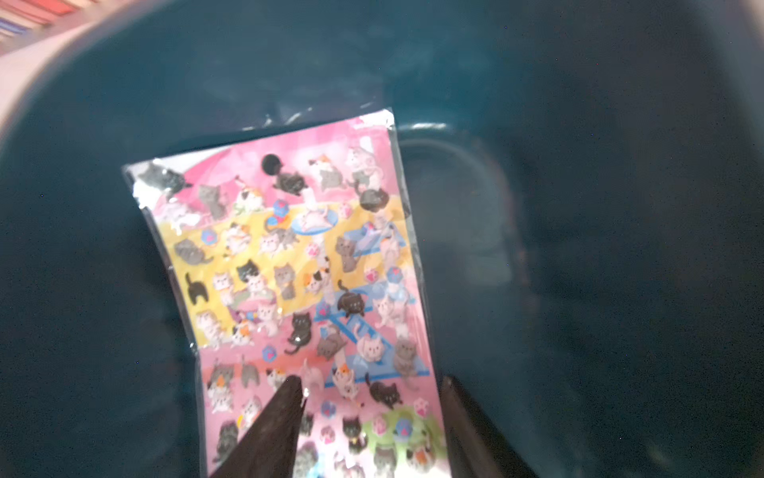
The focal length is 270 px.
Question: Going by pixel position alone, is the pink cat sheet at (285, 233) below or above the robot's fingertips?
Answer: Above.

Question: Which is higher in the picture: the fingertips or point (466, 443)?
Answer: The fingertips.

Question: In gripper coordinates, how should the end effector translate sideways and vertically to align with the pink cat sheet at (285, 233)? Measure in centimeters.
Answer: 3.6 cm to the left and 3.9 cm up.

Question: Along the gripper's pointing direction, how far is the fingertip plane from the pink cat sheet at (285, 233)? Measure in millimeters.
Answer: 39 mm.

